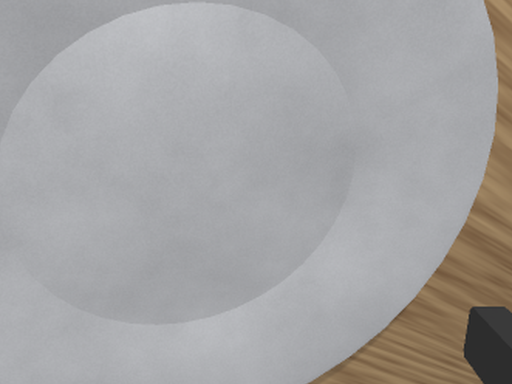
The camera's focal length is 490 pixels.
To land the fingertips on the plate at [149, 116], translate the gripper 0.019 meters to the left, 0.031 meters up and 0.068 meters forward.
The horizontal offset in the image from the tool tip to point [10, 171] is 0.063 meters to the left.
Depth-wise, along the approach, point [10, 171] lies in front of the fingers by 0.061 meters.
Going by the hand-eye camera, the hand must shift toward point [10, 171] up.
